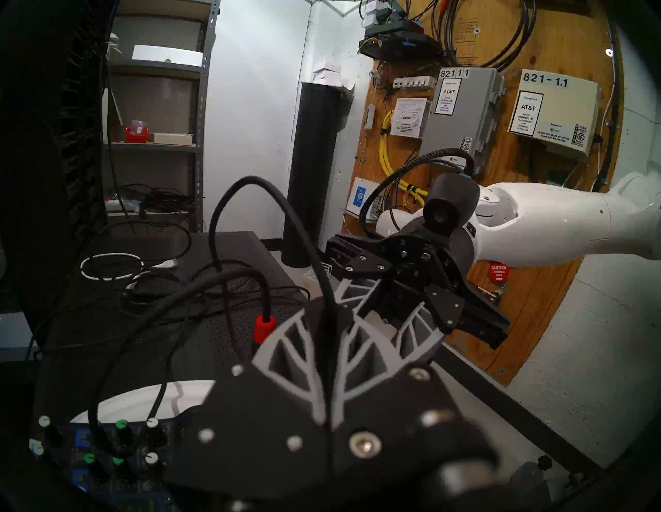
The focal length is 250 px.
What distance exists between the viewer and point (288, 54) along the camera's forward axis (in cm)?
149.1

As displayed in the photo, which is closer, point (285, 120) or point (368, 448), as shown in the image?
point (368, 448)

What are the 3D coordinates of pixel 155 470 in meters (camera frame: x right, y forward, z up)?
(-0.091, 0.101, -0.113)

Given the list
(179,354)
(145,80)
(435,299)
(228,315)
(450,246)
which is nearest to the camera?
(435,299)

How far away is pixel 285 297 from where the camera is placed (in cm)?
36.7

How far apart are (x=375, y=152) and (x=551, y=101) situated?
88.4cm

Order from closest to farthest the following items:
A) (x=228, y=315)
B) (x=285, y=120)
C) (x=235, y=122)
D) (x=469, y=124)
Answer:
(x=228, y=315), (x=469, y=124), (x=235, y=122), (x=285, y=120)

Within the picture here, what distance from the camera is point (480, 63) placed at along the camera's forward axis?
0.849 metres

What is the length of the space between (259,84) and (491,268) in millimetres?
1659

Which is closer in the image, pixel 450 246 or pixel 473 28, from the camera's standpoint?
pixel 450 246

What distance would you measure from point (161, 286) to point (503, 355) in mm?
1168

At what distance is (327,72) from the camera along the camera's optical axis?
4.738ft

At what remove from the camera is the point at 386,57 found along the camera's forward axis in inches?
43.07

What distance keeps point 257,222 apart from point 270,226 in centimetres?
11.7

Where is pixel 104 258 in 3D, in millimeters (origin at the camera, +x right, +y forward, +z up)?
(-366, 357, -6)

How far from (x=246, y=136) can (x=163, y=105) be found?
525 millimetres

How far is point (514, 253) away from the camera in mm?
254

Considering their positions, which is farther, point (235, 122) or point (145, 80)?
point (235, 122)

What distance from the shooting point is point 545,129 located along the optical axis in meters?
0.617

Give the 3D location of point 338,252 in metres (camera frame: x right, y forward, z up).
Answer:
(0.009, 0.213, 0.002)

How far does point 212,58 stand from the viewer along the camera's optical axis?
1271 millimetres

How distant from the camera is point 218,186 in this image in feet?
5.321

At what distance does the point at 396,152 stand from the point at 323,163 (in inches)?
22.41
